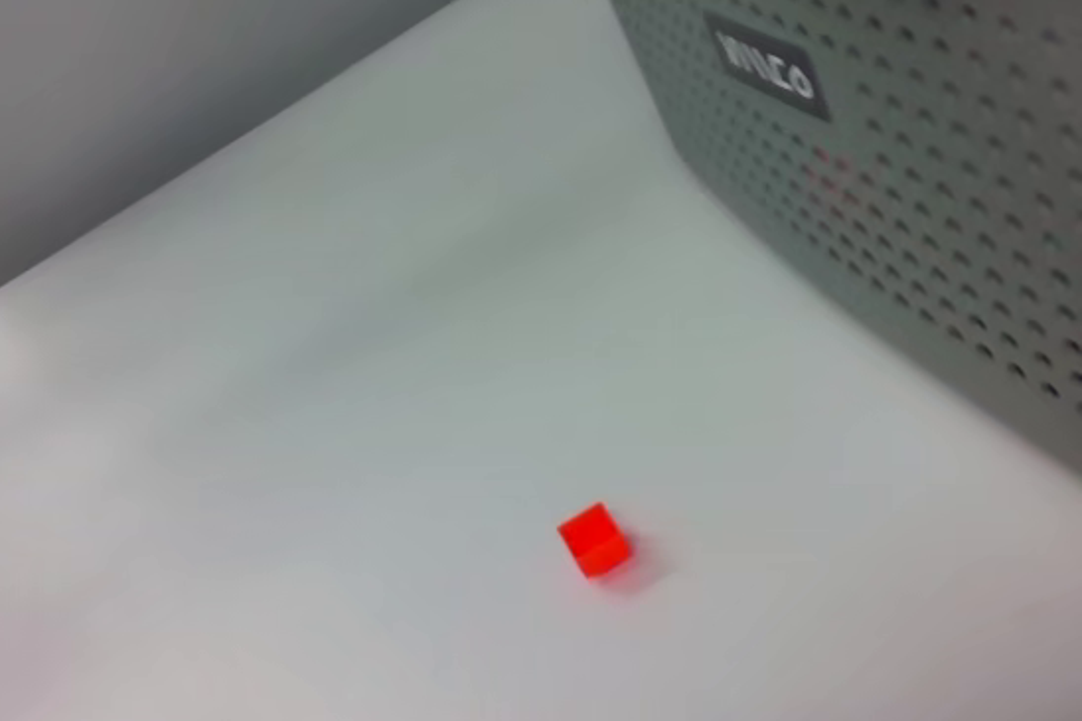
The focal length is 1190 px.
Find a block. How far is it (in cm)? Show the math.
Position in the image: (593, 540)
Edges: (580, 514), (615, 571)
Span in the image = sqrt((615 - 580)^2 + (571 - 514)^2) = 67 px
Real span: about 1.9 cm
Depth = focal length * real span / span in the image = 1190 * 1.9 / 67 = 33.7 cm
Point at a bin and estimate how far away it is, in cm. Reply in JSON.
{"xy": [885, 111], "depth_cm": 27.0}
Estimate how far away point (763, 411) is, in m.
0.363
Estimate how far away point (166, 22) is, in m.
0.712
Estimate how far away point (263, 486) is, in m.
0.449
